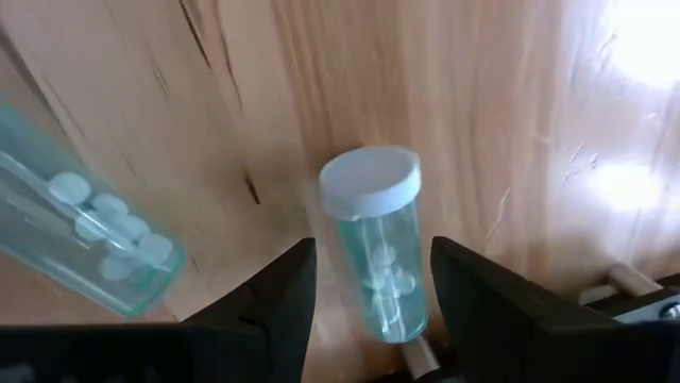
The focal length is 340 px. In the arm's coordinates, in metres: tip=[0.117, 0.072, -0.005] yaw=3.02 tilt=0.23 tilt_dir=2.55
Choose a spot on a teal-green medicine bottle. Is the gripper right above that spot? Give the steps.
Teal-green medicine bottle: pixel (384, 287)
Where the gripper would land: (380, 248)
Error right in the image ~ -0.001 m
Error up in the image ~ -0.008 m
Image right, in the arm's axes = (cos(yaw), sin(yaw)) = (cos(3.02), sin(3.02)) = (-0.993, 0.121)
Image up, in the arm's axes = (-sin(yaw), cos(yaw)) = (-0.121, -0.993)
Move = error right * image right + error up * image up = -0.001 * (-0.993, 0.121) + (-0.008) * (-0.121, -0.993) = (0.002, 0.008) m
New position = tip + move = (0.117, 0.072) + (0.002, 0.008) = (0.119, 0.080) m
Distance to move = sqrt(0.002**2 + 0.008**2) = 0.008 m
Lined up (within 0.02 m)? 0.008 < 0.02, so yes
